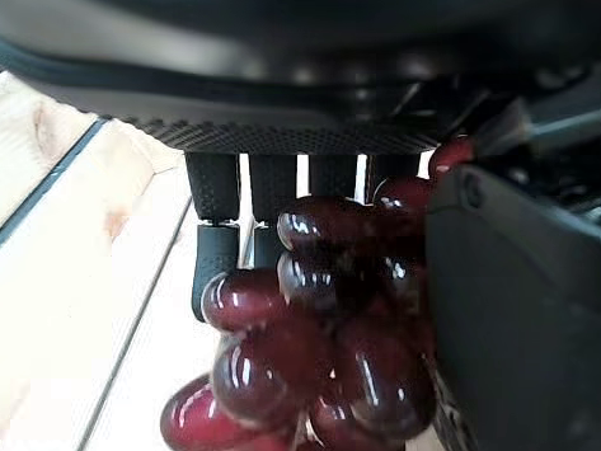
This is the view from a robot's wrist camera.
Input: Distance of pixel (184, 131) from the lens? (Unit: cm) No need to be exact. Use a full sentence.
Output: Pixel (184, 131) lies at roughly 8 cm from the camera.
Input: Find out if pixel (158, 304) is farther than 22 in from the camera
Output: No.
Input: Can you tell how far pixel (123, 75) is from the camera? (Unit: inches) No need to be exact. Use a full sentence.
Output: The estimated depth of pixel (123, 75) from the camera is 2 in.
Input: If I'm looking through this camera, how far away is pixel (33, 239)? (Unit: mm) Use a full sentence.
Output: Looking through the camera, pixel (33, 239) is about 256 mm away.
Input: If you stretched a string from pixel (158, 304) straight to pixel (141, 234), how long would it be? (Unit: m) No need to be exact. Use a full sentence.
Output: The actual distance between pixel (158, 304) and pixel (141, 234) is close to 0.09 m.
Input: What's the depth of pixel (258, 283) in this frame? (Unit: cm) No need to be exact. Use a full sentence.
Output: Along the camera's viewing axis, pixel (258, 283) is 9 cm out.
